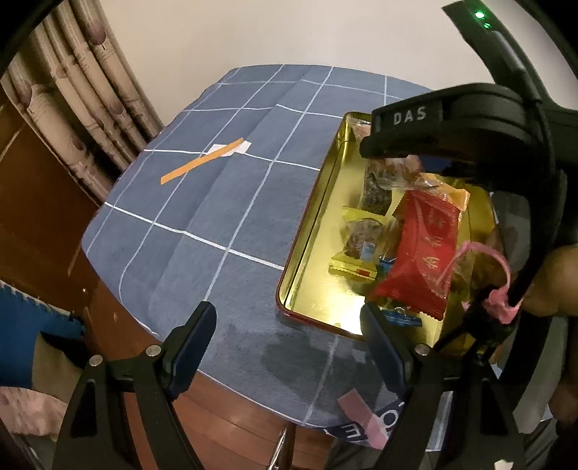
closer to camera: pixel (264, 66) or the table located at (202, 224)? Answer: The table located at (202, 224).
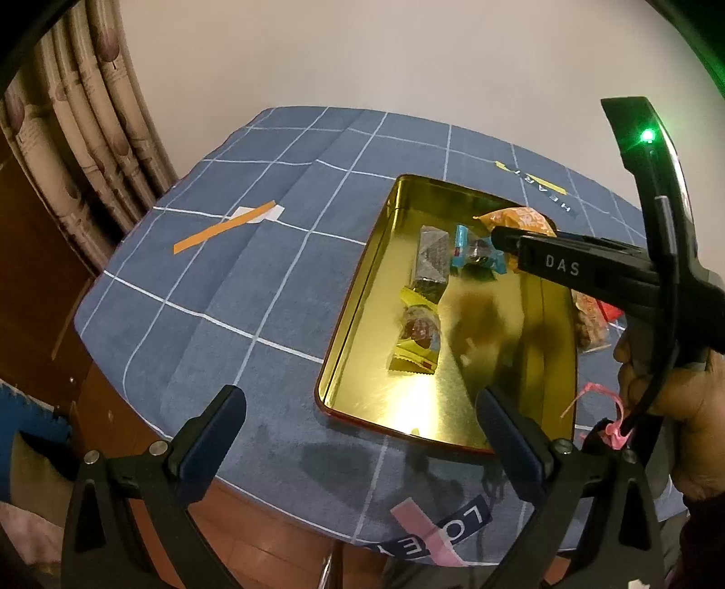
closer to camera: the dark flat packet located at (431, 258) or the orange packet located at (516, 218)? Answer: The orange packet.
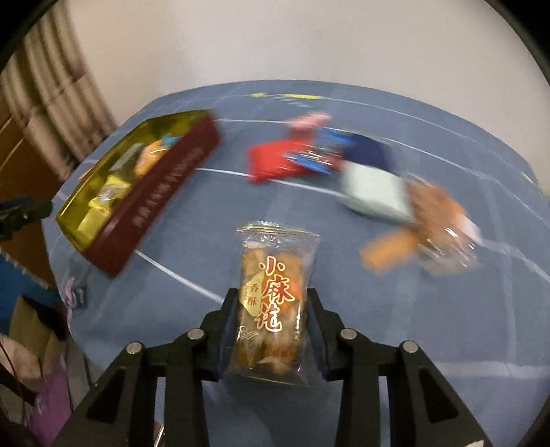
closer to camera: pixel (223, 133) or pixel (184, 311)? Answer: Pixel (184, 311).
